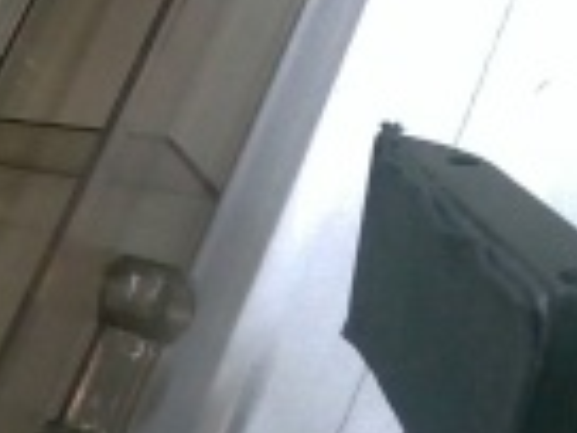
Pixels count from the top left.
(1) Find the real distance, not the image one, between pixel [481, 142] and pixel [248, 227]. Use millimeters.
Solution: 35 mm.
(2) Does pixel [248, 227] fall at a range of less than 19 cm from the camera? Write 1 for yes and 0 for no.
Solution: 1
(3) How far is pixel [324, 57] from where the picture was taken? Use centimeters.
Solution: 15.4 cm.
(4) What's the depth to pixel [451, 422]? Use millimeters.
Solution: 90 mm.
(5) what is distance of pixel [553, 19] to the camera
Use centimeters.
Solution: 14.2 cm.
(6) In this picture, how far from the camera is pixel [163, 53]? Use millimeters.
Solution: 155 mm.
